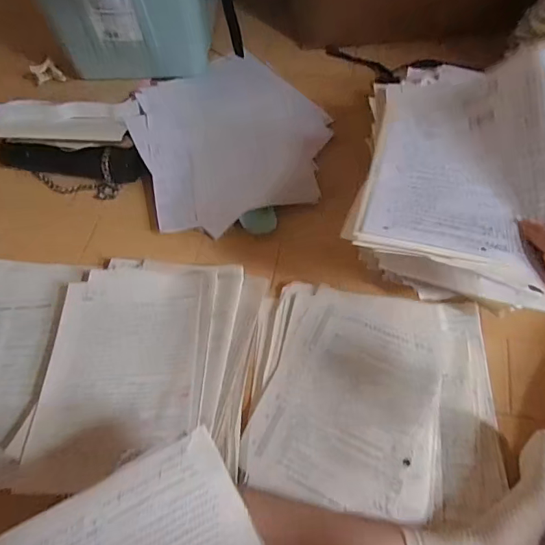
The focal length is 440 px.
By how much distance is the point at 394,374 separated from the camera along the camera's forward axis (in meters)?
0.560

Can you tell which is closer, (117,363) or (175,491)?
(175,491)

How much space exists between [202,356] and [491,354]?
370 millimetres

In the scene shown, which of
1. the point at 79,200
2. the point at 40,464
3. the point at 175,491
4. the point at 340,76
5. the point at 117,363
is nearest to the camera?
the point at 175,491

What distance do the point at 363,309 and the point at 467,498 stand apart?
0.244m

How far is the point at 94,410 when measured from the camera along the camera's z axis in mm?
544

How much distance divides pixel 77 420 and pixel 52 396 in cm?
4.9

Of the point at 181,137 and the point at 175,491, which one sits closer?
the point at 175,491

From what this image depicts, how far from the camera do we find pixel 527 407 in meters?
0.545

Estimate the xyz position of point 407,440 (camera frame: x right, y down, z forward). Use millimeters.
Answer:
(159, 198, 524)

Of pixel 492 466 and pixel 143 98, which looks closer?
pixel 492 466

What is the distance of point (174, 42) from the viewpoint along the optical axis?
31.29 inches

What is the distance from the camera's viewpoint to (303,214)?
70.5 cm

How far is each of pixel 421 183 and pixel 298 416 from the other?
30.9cm

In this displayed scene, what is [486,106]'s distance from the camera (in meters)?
0.521

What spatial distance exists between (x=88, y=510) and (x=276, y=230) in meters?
0.449

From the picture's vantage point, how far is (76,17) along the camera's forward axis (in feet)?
2.450

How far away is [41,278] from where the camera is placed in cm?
68.1

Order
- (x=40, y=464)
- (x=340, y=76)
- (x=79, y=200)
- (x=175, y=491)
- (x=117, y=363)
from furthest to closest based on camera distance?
(x=340, y=76), (x=79, y=200), (x=117, y=363), (x=40, y=464), (x=175, y=491)

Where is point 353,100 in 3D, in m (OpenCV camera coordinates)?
(0.154, -0.326, 0.845)

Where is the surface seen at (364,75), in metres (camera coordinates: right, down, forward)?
(0.178, -0.381, 0.861)

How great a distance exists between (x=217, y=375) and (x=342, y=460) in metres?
0.178

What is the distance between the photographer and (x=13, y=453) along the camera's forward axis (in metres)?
0.534
